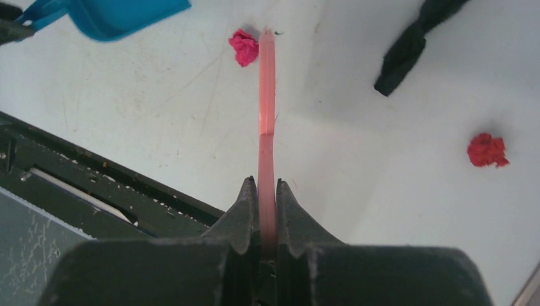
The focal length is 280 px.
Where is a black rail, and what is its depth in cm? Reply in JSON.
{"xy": [95, 178], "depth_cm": 45.2}
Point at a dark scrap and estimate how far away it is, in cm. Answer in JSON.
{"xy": [411, 44], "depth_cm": 28.6}
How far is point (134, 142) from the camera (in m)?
0.419
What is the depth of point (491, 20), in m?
0.275
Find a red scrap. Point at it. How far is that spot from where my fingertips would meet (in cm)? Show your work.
Where the fingertips would meet: pixel (269, 184), depth ≈ 14.9 cm
Red scrap: pixel (487, 150), depth ≈ 27.3 cm
Ahead = object depth − fingertip depth = 27.3 − 14.9 = 12.4 cm
Right of the fingertips ≈ 21.8 cm
Down from the fingertips ≈ -1.9 cm
Distance = √(ahead² + right² + down²) = √(12.4² + 21.8² + (-1.9)²) = 25.2 cm
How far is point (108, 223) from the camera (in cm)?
45.3
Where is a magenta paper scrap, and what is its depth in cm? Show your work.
Pixel: (244, 46)
Edges: (231, 36), (255, 59)
Apparent span = √((255 − 231)² + (59 − 36)²) = 33 px
Real span ≈ 3.9 cm
Distance = focal length × real span / apparent span = 280 × 3.9 / 33 = 33.1 cm
